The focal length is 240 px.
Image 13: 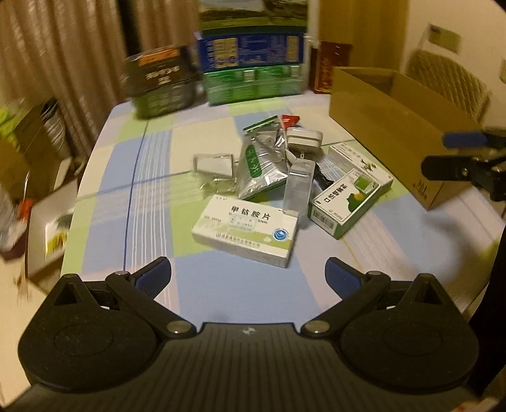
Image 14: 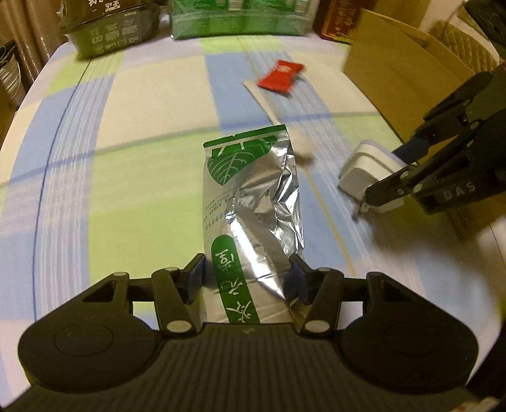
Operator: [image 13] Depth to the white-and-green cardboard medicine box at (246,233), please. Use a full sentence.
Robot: The white-and-green cardboard medicine box at (246,233) is at a depth of 0.281 metres.
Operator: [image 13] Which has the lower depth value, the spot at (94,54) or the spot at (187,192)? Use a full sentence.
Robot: Of the spot at (94,54) and the spot at (187,192), the lower depth value goes to the spot at (187,192).
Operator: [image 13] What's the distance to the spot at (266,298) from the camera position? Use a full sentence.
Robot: The distance from the camera to the spot at (266,298) is 0.247 metres.
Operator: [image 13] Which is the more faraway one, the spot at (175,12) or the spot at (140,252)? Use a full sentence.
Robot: For the spot at (175,12) versus the spot at (140,252), the deeper object is the spot at (175,12).
